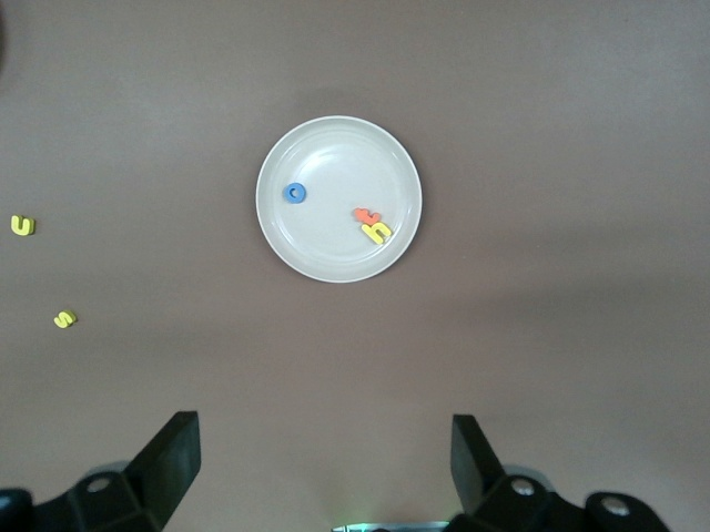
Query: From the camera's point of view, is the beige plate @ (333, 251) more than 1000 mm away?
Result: no
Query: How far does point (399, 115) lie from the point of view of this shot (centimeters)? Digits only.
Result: 50.6
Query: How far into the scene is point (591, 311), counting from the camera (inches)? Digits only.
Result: 21.8
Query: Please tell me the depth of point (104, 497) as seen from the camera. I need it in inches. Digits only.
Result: 4.0
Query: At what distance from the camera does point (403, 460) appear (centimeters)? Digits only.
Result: 62.5
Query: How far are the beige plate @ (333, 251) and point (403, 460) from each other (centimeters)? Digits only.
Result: 32.8
